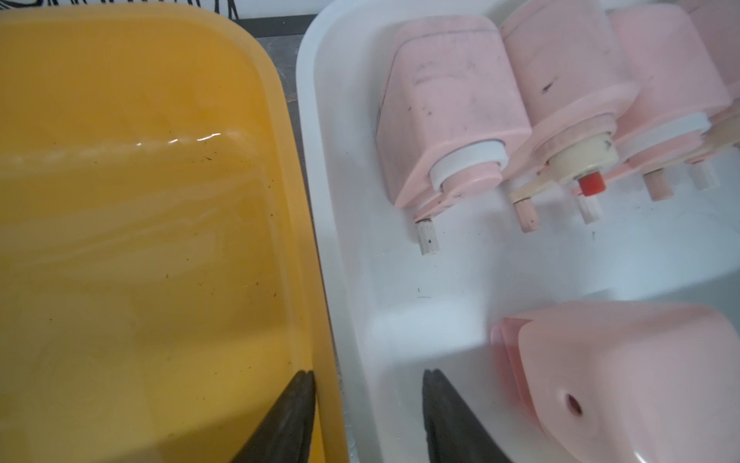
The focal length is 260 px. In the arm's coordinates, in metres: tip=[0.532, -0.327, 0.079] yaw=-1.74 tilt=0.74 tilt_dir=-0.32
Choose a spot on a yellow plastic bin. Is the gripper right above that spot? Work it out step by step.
Yellow plastic bin: pixel (163, 307)
Going straight down, the gripper lands at: (367, 380)
Error right in the picture ≈ -0.111 m
Error up in the picture ≈ 0.025 m
Picture right, in the arm's axes = (cos(yaw), sin(yaw)) = (cos(-1.74), sin(-1.74)) = (-0.168, -0.986)
Picture up, in the arm's axes = (-sin(yaw), cos(yaw)) = (0.986, -0.168)
Move = error right × picture right + error up × picture up = -0.111 × (-0.168, -0.986) + 0.025 × (0.986, -0.168) = (0.043, 0.105) m
Goal = tip + move = (0.532, -0.327) + (0.043, 0.105) = (0.575, -0.222) m
Distance to move = √(0.043² + 0.105²) = 0.113 m
Lined up (within 0.02 m)? 0.113 ≥ 0.02, so no
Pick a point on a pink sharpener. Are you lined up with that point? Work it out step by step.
Pink sharpener: pixel (453, 122)
Going straight down, the gripper lands at: (367, 380)
Error right in the picture ≈ 0.035 m
Error up in the picture ≈ 0.094 m
Picture right, in the arm's axes = (cos(yaw), sin(yaw)) = (cos(-1.74), sin(-1.74)) = (-0.168, -0.986)
Picture up, in the arm's axes = (-sin(yaw), cos(yaw)) = (0.986, -0.168)
Move = error right × picture right + error up × picture up = 0.035 × (-0.168, -0.986) + 0.094 × (0.986, -0.168) = (0.087, -0.050) m
Goal = tip + move = (0.532, -0.327) + (0.087, -0.050) = (0.619, -0.377) m
Distance to move = √(0.087² + (-0.050)²) = 0.100 m
Lined up (within 0.02 m)? 0.100 ≥ 0.02, so no
